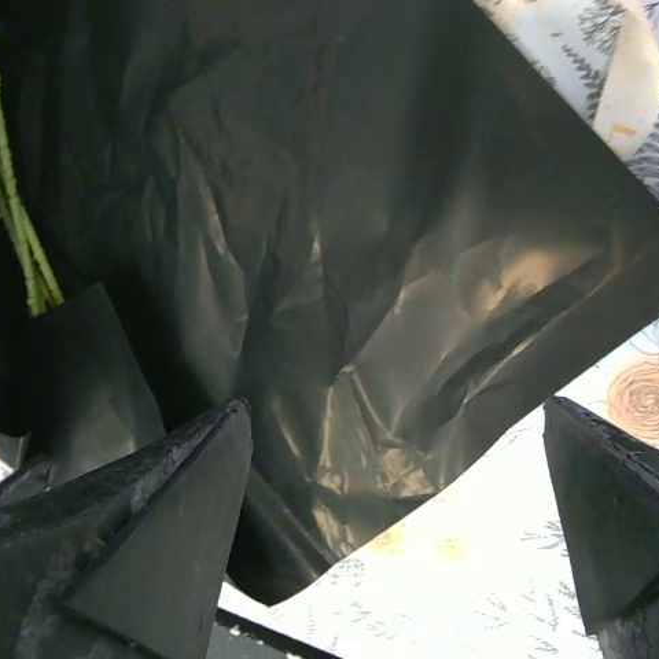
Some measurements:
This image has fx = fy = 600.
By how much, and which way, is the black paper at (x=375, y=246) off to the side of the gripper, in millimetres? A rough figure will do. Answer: 11 left
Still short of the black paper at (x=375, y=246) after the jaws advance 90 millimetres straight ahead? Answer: yes
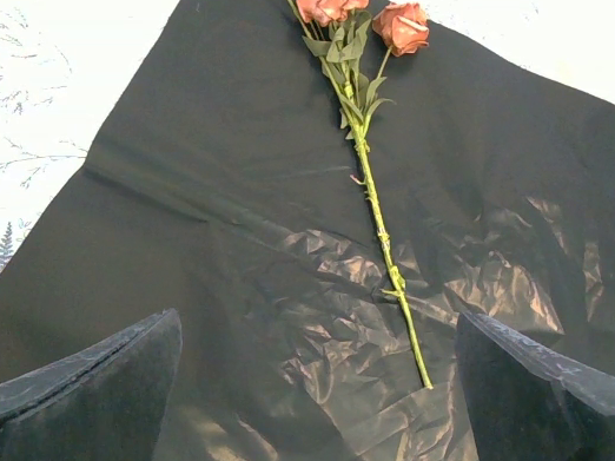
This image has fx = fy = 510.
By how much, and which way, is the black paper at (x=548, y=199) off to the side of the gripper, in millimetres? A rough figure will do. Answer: 206 right
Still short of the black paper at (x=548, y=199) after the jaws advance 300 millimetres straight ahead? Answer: no
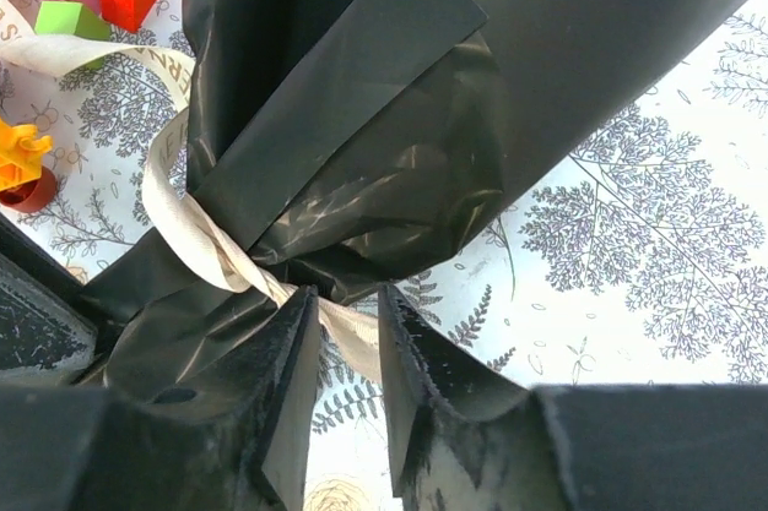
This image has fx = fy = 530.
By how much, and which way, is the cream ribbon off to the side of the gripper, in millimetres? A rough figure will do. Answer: 143 left
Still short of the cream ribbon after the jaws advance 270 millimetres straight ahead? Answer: no
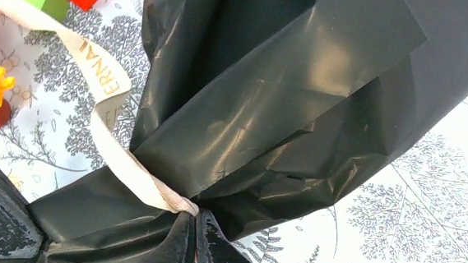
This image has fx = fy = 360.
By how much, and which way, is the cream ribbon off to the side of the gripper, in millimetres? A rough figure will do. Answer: 9 left
